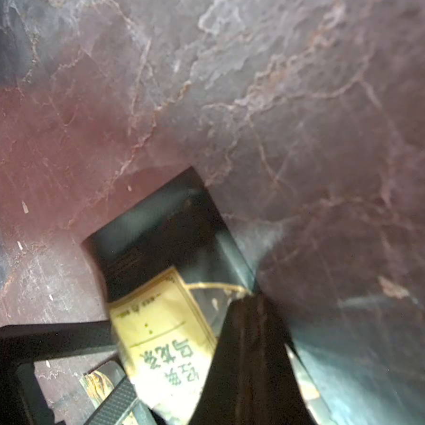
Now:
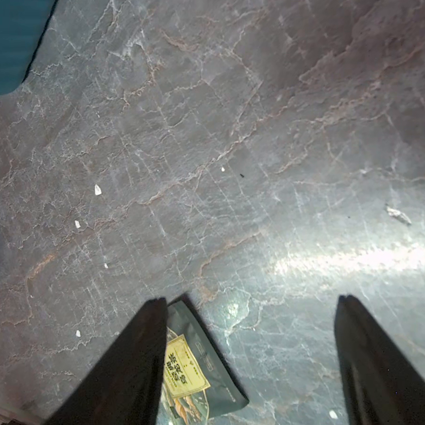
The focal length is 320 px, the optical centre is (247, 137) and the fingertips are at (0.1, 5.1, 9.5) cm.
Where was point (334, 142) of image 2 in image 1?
[270, 144]
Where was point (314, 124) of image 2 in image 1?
[234, 112]
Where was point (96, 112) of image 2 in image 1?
[1, 108]
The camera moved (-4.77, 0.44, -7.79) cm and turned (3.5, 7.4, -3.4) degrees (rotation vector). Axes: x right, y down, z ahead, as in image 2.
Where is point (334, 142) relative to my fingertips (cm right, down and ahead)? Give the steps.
Same point in image 1: (270, 144)
Lens distortion: small
With the camera's turn undone = (270, 144) rotated by (-3.5, -7.4, 3.4) degrees = (228, 164)
Disparity in x = 228 - 334 = -106 px
Pixels from centre = 228 - 247 = -19 px
Depth = (focal length · move right - pixels from centre · move ahead) / disparity = (320 · (-4.77) - (-19) · (-7.79)) / (-106) = (-1526.4 - 148.01) / (-106) = -1674.41 / (-106) = 15.8 cm
Right of the camera = (x - centre x) · depth / focal length = (334 - 247) · 15.8 / 320 = 4.3 cm
Down from the camera = (y - centre y) · depth / focal length = (142 - 137) · 15.8 / 320 = 0.2 cm
From the fingertips = (right, down, depth) - fingertips = (4.3, 0.2, 15.8) - (0.1, 5.1, 9.5) = (4.2, -4.9, 6.3) cm
Between the fingers? no
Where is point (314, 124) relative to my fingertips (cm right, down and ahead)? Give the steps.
Same point in image 1: (234, 112)
Lens distortion: small
With the camera's turn undone = (234, 112) rotated by (-3.5, -7.4, 3.4) degrees = (193, 129)
Disparity in x = 193 - 314 = -121 px
Pixels from centre = 193 - 247 = -54 px
Depth = (focal length · move right - pixels from centre · move ahead) / disparity = (320 · (-4.77) - (-54) · (-7.79)) / (-121) = (-1526.4 - 420.66) / (-121) = -1947.06 / (-121) = 16.1 cm
Right of the camera = (x - centre x) · depth / focal length = (314 - 247) · 16.1 / 320 = 3.4 cm
Down from the camera = (y - centre y) · depth / focal length = (124 - 137) · 16.1 / 320 = -0.7 cm
From the fingertips = (right, down, depth) - fingertips = (3.4, -0.7, 16.1) - (0.1, 5.1, 9.5) = (3.3, -5.8, 6.6) cm
Between the fingers? no
